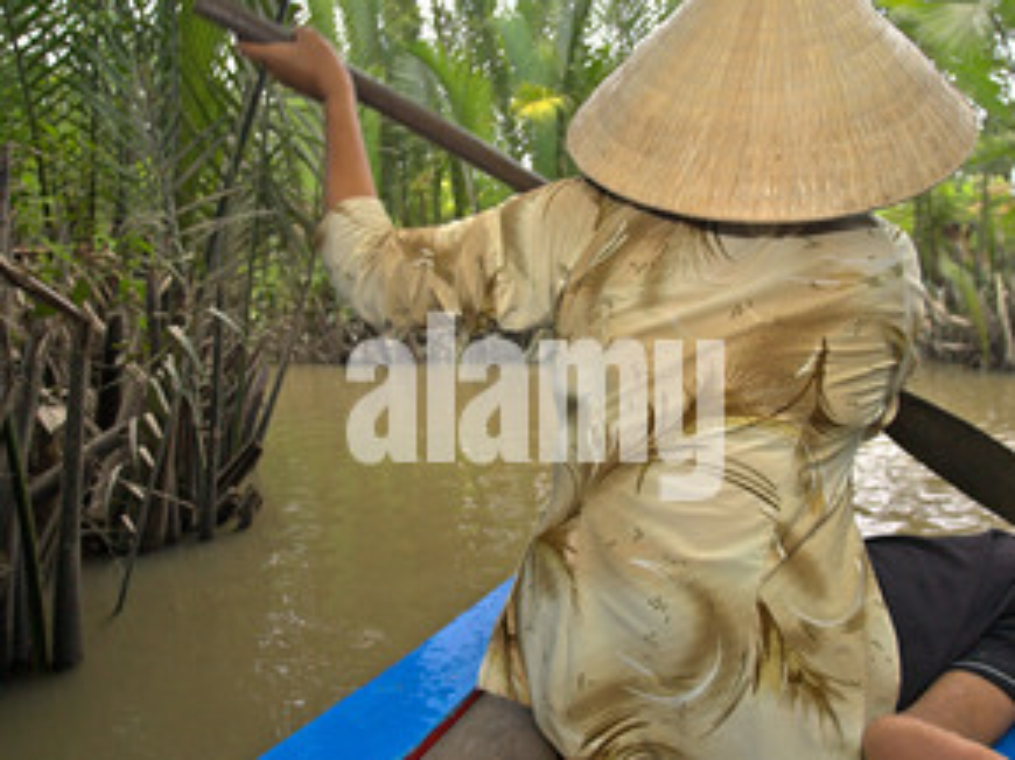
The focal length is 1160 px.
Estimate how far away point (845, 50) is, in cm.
104.2
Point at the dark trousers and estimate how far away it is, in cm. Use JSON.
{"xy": [995, 614], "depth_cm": 121.0}
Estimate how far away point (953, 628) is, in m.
1.189
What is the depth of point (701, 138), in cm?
105.0
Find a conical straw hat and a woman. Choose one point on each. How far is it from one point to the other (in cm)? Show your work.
Conical straw hat: at (771, 99), depth ≈ 104.6 cm
Woman: at (806, 383), depth ≈ 104.4 cm
Gap in the image plane ≈ 25.8 cm
Depth gap = 104.6 - 104.4 = 0.2 cm
Straight-line distance = √(gap in the image plane² + depth gap²) = √(25.8² + 0.2²) = 25.8 cm
